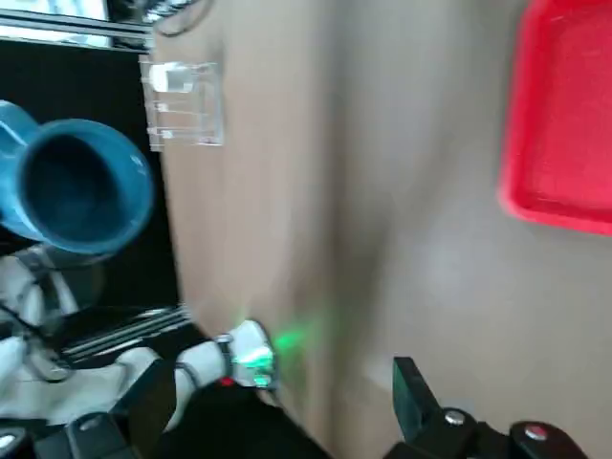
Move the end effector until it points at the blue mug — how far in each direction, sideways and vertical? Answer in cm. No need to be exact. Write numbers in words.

Left sixteen centimetres; up eight centimetres.

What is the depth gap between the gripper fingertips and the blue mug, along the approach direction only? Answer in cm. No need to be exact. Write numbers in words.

Thirteen centimetres.

